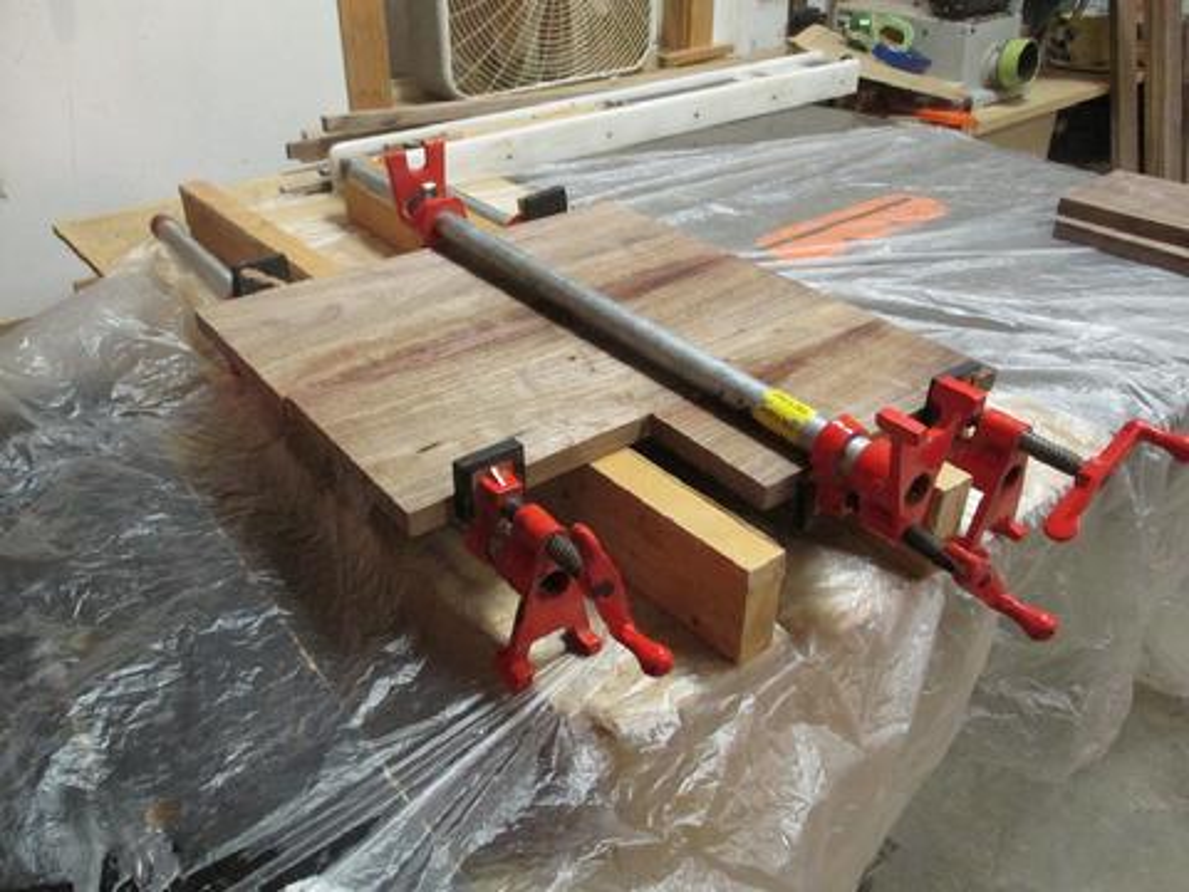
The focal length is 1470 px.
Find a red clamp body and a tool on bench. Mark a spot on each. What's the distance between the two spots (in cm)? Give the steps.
Red clamp body: pixel (915, 474), depth ≈ 88.5 cm
Tool on bench: pixel (543, 566), depth ≈ 85.1 cm
Offset in the image plane ≈ 22.8 cm
Depth offset = 88.5 − 85.1 = 3.4 cm
Straight-line distance = √(offset in the image plane² + depth offset²) = √(22.8² + 3.4²) = 23.1 cm
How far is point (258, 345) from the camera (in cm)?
104.3
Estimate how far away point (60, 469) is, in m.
1.12
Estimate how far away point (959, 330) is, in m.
1.33
